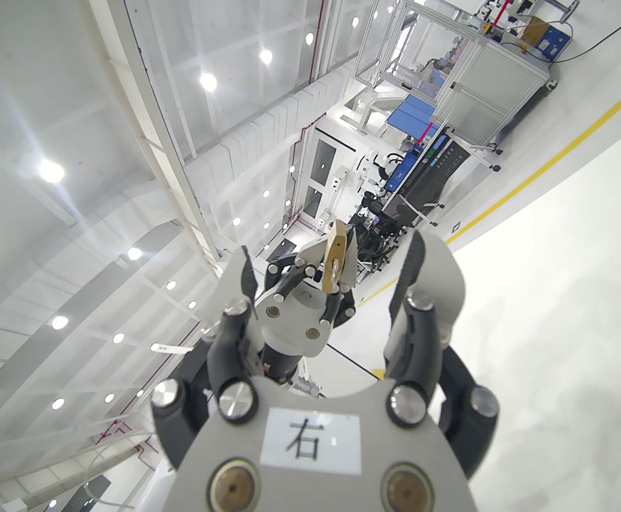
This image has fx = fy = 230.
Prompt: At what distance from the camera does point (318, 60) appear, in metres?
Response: 4.595 metres

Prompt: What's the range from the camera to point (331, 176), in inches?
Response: 238.2 inches

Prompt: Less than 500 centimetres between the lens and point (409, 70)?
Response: yes

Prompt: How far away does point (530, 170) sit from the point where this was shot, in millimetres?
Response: 1738 millimetres

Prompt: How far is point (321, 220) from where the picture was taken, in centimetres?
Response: 628.7 centimetres

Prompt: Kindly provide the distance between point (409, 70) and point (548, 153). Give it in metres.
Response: 1.949 metres

